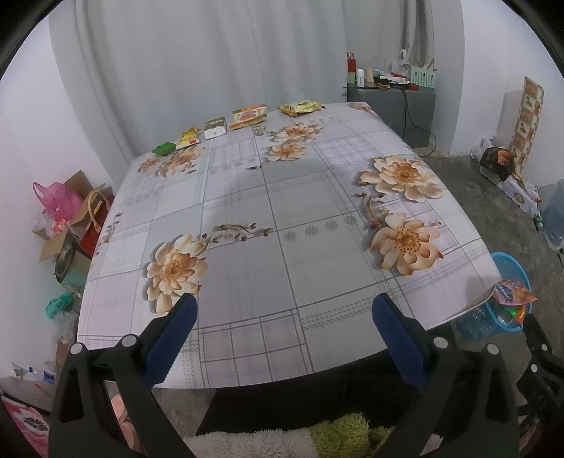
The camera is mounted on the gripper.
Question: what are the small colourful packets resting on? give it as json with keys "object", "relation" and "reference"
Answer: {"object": "small colourful packets", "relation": "on", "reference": "table"}

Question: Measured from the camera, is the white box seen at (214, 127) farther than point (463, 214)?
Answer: yes

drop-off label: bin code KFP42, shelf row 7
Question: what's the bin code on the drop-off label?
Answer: KFP42

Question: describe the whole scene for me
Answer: a table with a white, flower-patterned cover fills the middle of the view, with a row of small colourful packets along its far side. grey curtains hang behind it, and there are cardboard boxes and bags on the left and a blue basket on the floor to the right. black gripper fingers show at the bottom of the frame.

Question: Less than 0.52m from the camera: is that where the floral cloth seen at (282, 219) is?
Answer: yes

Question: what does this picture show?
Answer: a robot gripper's view of a flower-patterned table with a few small packets lined up at the far end.

